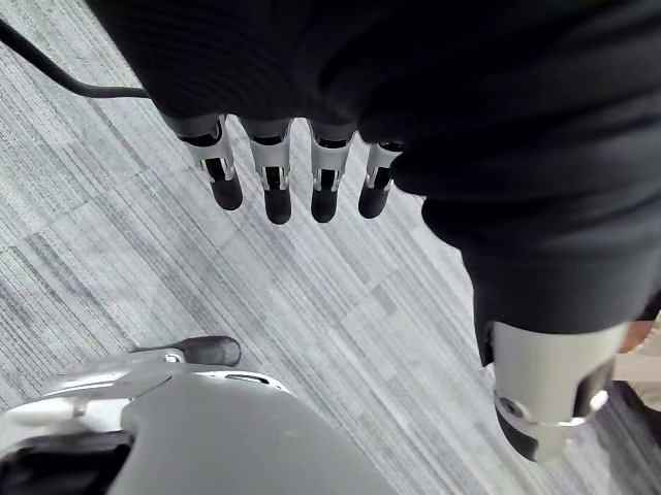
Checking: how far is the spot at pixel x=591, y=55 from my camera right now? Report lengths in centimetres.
4.0 cm.
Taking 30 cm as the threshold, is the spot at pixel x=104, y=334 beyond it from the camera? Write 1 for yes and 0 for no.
1
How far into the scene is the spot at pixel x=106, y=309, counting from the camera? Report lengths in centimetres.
50.5 cm.
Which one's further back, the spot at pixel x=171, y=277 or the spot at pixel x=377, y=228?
The spot at pixel x=377, y=228.
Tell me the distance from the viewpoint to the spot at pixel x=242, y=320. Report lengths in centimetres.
55.9 cm.
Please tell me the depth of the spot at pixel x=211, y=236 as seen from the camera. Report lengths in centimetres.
55.5 cm.
